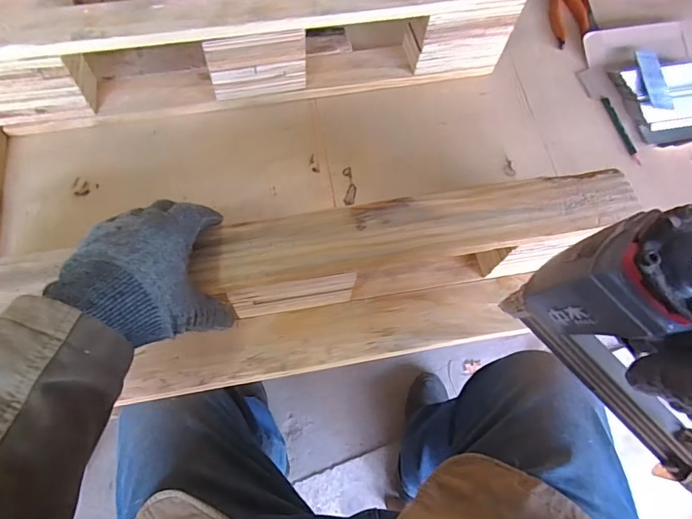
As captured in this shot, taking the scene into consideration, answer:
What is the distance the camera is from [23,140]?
20.29 inches

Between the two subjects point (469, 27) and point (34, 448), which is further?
point (469, 27)

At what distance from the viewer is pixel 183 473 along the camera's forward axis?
0.452 metres

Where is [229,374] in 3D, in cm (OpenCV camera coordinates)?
(-11.7, 11.4, 42.3)

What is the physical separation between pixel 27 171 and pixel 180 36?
252 millimetres

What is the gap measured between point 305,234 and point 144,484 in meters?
0.329

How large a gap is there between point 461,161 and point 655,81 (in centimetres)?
27.7

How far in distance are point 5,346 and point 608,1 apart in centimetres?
85.5

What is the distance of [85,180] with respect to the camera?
0.511 meters

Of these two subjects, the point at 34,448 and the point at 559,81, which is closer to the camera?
the point at 34,448

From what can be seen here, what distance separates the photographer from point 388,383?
101.9 centimetres

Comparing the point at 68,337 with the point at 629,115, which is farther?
the point at 629,115

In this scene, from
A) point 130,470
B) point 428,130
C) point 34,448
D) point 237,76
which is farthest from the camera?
point 428,130

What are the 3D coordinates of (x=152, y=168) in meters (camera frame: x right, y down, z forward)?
(-0.243, -0.114, 0.527)

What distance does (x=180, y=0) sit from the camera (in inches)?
18.81

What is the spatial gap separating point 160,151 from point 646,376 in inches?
20.90

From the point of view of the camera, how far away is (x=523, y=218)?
407 mm

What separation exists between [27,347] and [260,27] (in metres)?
0.408

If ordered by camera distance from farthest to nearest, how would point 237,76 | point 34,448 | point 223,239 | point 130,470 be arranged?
point 237,76, point 130,470, point 223,239, point 34,448

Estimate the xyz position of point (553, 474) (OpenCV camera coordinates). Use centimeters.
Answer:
(22.0, 23.0, 48.4)

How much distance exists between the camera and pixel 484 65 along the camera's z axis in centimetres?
60.8

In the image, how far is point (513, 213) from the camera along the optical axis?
40.6cm

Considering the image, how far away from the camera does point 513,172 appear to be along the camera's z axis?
57.1 cm
